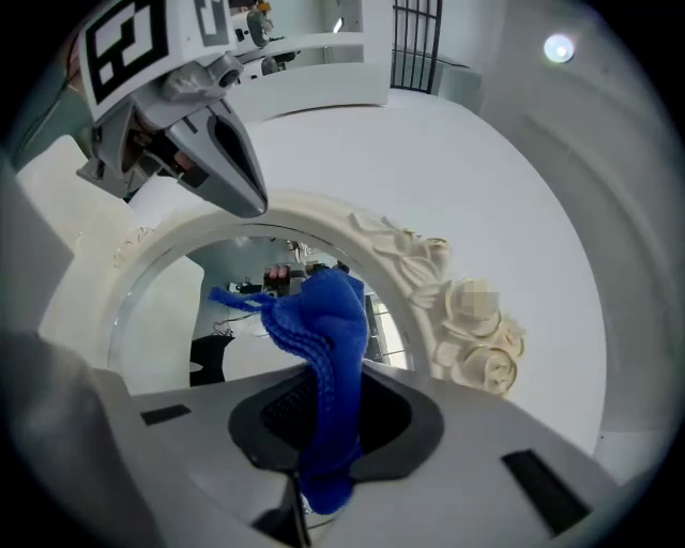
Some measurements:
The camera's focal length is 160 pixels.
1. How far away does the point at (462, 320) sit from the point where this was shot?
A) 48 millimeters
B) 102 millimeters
B
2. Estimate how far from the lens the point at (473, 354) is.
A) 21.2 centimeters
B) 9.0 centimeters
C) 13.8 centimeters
B
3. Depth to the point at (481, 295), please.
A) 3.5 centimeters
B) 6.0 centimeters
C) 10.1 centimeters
C
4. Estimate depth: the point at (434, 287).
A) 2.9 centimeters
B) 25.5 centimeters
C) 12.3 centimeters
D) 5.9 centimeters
C
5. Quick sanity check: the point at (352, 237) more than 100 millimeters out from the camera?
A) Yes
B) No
A
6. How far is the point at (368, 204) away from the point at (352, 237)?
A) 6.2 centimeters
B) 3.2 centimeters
A
